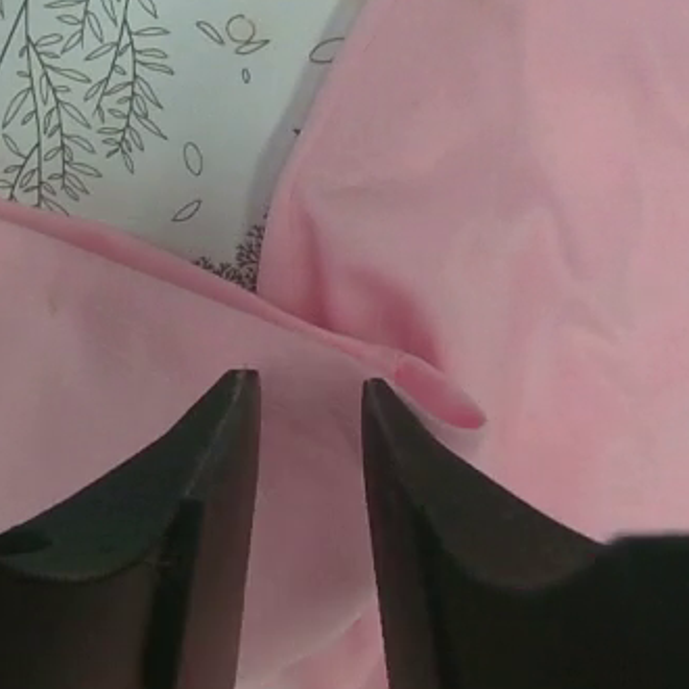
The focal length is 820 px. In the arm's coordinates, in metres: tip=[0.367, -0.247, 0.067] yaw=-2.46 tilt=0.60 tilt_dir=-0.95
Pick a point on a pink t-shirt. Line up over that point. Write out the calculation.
Pink t-shirt: at (662, 161)
Going straight down, the gripper lands at: (302, 362)
Error right in the image ≈ 0.084 m
Error up in the image ≈ 0.035 m
Image right, in the arm's axes = (cos(yaw), sin(yaw)) = (cos(-2.46), sin(-2.46)) = (-0.777, -0.630)
Image up, in the arm's axes = (-sin(yaw), cos(yaw)) = (0.630, -0.777)
Move = error right * image right + error up * image up = 0.084 * (-0.777, -0.630) + 0.035 * (0.630, -0.777) = (-0.043, -0.080) m
Goal = tip + move = (0.367, -0.247) + (-0.043, -0.080) = (0.324, -0.327) m
Distance to move = sqrt((-0.043)^2 + (-0.080)^2) = 0.091 m
Lined up before moving (within 0.02 m)? 0.091 >= 0.02, so no
